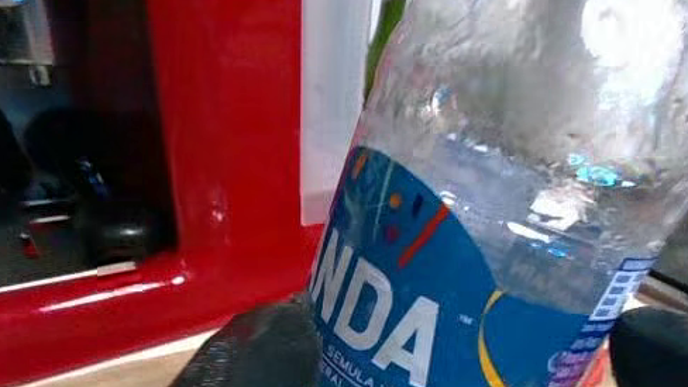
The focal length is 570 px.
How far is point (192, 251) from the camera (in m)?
0.29
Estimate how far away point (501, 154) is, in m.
0.09
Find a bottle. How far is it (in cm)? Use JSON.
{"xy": [540, 134], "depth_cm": 8.8}
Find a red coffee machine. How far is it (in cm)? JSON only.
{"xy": [195, 206], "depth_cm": 27.7}
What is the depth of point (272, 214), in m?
0.30
